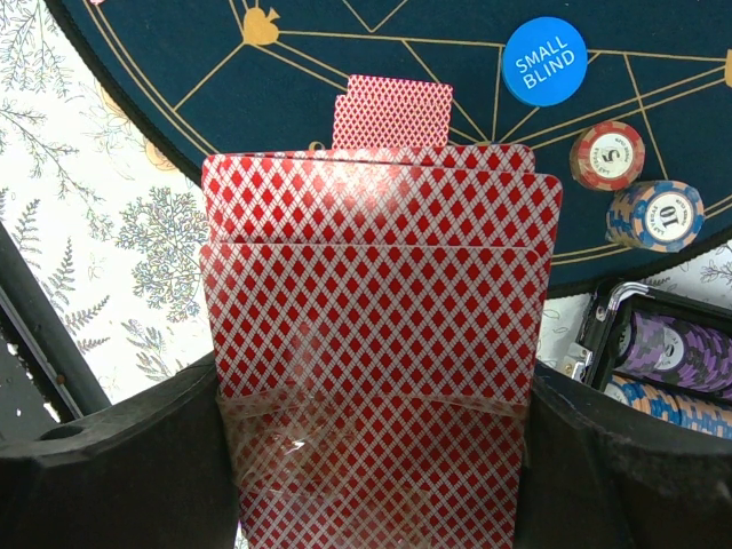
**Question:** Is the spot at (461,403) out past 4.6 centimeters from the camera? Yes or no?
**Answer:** yes

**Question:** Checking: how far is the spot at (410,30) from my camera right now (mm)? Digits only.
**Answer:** 291

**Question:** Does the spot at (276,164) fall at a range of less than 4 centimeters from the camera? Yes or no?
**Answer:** no

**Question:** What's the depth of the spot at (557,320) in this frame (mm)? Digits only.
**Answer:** 322

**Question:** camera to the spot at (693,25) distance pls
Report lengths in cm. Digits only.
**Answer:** 29.2

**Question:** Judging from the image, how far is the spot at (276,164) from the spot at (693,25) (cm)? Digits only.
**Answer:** 31.9

